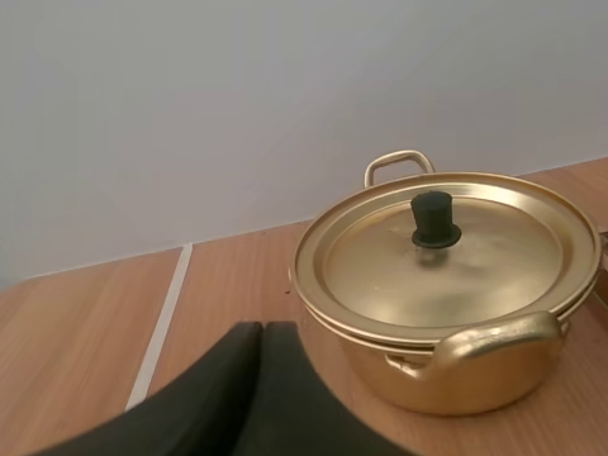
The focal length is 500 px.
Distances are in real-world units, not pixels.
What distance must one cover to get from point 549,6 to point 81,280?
0.509 m

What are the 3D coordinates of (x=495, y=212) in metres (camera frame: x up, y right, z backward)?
(0.010, 0.120, -0.303)

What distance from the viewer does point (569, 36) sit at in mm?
423

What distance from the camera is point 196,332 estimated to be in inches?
15.25

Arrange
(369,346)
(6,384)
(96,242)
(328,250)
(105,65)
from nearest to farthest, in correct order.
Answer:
(369,346), (328,250), (6,384), (105,65), (96,242)

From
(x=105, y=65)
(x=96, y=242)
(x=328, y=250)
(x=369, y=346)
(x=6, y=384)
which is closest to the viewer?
(x=369, y=346)

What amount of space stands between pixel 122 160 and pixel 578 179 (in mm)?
432

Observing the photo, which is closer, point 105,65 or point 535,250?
point 535,250

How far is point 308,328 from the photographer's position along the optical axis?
0.360m

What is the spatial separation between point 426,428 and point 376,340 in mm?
70

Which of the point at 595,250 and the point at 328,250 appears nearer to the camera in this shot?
the point at 595,250

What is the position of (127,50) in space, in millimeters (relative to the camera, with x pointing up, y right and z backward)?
(152, -151, -425)

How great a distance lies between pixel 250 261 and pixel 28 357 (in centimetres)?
19.9

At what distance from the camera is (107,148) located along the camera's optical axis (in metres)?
0.468

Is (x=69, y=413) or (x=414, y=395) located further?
(x=69, y=413)

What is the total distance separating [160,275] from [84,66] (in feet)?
0.654

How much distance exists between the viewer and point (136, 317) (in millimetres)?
426

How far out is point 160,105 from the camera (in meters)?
0.449

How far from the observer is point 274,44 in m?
0.424

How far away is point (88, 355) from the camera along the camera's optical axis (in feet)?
1.292

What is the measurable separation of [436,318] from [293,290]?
0.184 m

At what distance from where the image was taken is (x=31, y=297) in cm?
50.6

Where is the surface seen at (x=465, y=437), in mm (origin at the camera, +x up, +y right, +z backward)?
(-110, 85, -253)
